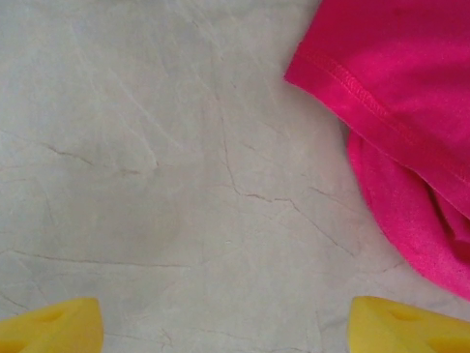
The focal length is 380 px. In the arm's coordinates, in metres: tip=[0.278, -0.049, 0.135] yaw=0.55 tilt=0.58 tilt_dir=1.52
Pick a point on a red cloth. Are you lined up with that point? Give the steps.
Red cloth: pixel (417, 50)
Spot straight below the gripper: (148, 243)
Offset right in the image ≈ 0.129 m
Offset up in the image ≈ 0.099 m
Image right, in the arm's axes = (cos(yaw), sin(yaw)) = (cos(0.55), sin(0.55)) = (0.853, 0.523)
Image up, in the arm's axes = (-sin(yaw), cos(yaw)) = (-0.523, 0.853)
Move = offset right * image right + offset up * image up = 0.129 * (0.853, 0.523) + 0.099 * (-0.523, 0.853) = (0.058, 0.152) m
New position = tip + move = (0.278, -0.049) + (0.058, 0.152) = (0.336, 0.103) m
Length of the move = sqrt(0.058^2 + 0.152^2) = 0.163 m
Lined up (within 0.02 m)? 0.163 >= 0.02, so no
